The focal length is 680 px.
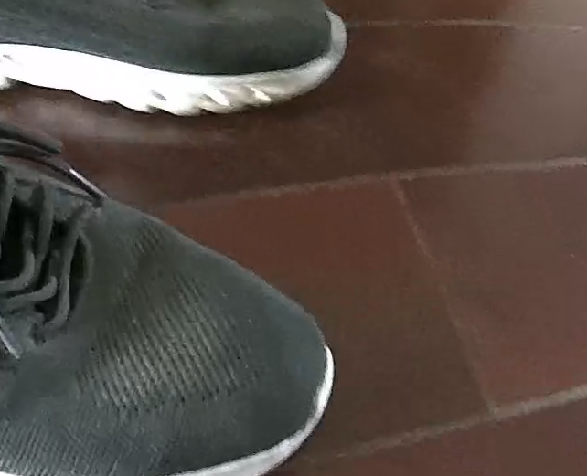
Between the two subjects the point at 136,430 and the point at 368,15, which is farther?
the point at 368,15

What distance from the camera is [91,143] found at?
32.5cm

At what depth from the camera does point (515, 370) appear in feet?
0.93

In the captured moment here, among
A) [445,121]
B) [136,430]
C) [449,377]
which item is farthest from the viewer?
[445,121]

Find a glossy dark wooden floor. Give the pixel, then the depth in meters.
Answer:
(561, 285), 0.317 meters

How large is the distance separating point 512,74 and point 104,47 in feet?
0.81

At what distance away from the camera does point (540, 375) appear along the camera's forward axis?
28.6cm

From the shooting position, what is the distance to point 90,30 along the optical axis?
0.30 m

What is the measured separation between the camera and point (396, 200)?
0.33 metres

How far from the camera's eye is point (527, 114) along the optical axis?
38.9 cm

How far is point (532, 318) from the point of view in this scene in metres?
0.30

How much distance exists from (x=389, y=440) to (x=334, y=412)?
25 mm

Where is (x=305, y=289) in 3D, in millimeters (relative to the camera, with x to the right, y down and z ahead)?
(5, 22, 292)

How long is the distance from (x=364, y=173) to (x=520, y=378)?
12.3cm

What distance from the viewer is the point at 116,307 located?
0.691 feet

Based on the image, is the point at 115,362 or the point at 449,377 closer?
the point at 115,362

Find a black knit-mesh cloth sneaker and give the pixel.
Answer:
[4,322]

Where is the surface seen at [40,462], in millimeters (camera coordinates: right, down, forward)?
(-79, 69, 194)

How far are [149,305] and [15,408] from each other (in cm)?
5.4
